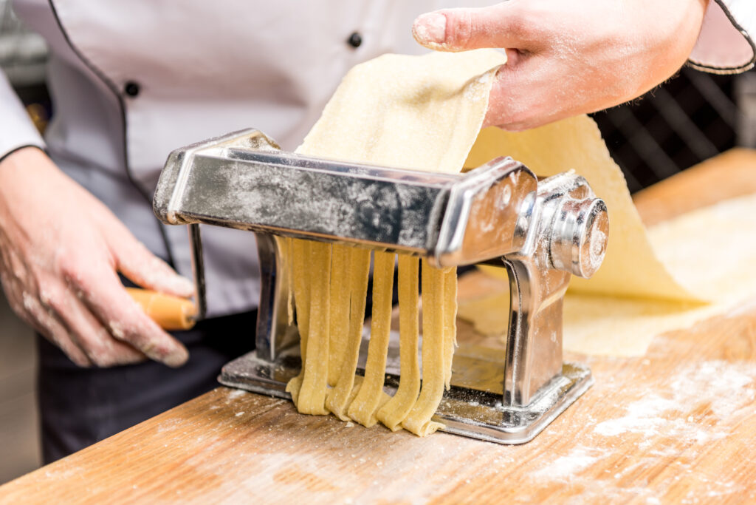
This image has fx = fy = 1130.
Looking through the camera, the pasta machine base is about 57 centimeters away.
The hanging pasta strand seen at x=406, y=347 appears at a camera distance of 56 centimeters.
